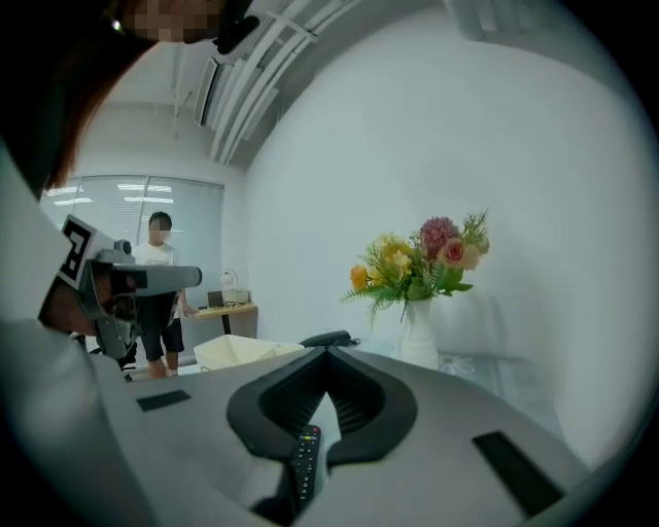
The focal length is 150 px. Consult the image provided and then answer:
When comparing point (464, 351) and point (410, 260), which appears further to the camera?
point (464, 351)

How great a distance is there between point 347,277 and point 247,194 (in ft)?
6.374

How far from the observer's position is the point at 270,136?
138.1 cm

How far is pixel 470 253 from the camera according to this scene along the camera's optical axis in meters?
0.173

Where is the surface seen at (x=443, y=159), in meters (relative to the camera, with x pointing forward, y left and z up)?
(0.362, -0.359, 0.345)

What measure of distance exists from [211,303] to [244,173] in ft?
6.276

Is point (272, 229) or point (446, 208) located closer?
point (446, 208)

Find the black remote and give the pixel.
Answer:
[303,459]

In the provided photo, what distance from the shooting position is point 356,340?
53.9 centimetres

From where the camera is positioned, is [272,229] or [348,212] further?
[272,229]

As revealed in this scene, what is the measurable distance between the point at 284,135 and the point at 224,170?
1.328 metres

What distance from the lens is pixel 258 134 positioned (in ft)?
5.985

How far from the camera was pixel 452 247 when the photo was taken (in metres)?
0.182

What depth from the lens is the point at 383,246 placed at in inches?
11.25

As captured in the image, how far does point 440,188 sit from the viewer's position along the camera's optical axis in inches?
15.14

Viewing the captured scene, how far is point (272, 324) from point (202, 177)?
2157mm

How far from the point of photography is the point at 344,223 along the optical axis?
66.6 cm

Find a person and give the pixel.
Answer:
(154, 254)

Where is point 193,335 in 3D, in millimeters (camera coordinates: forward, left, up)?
(1439, 1650, -806)
